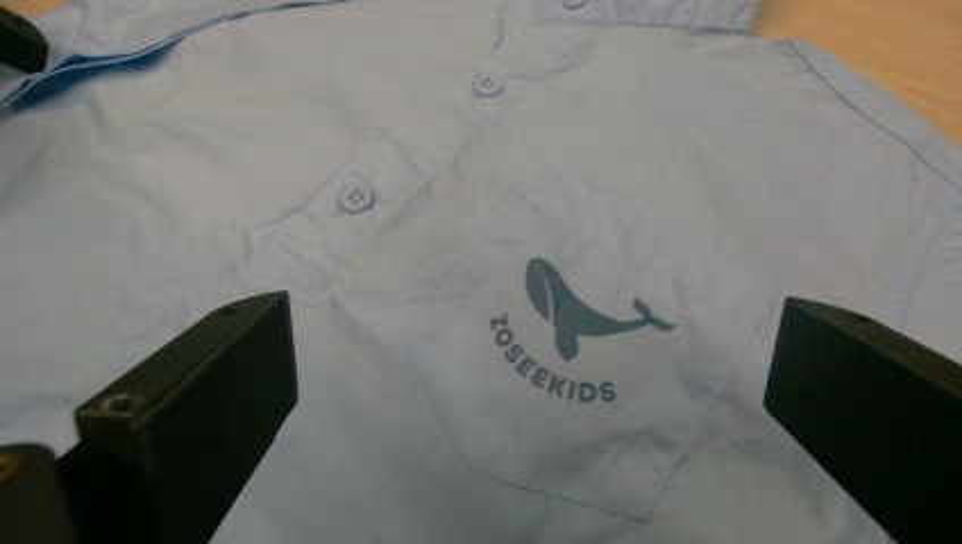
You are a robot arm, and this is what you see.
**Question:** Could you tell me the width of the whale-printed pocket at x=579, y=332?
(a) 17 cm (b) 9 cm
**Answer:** (b)

